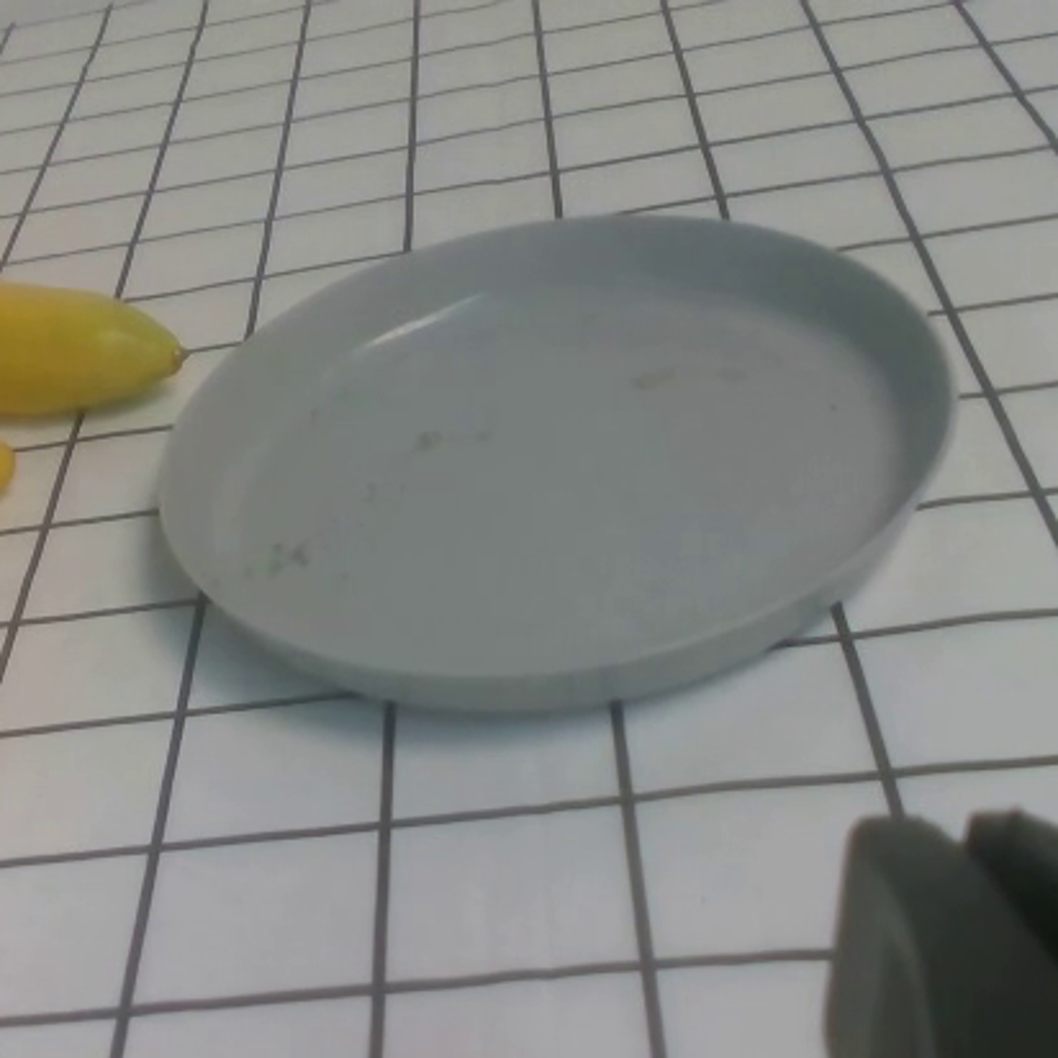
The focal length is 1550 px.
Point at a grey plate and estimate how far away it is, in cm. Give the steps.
Location: (553, 463)
Endpoints: (159, 522), (950, 409)
Size in pixels = √((950 − 159)² + (522 − 409)²) = 799 px
Physical size ≈ 18.4 cm
Depth = focal length × physical size ÷ size in pixels = 1550 × 18.4 ÷ 799 = 35.7 cm
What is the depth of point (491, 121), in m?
0.551
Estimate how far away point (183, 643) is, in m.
0.371
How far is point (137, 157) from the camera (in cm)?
59.0
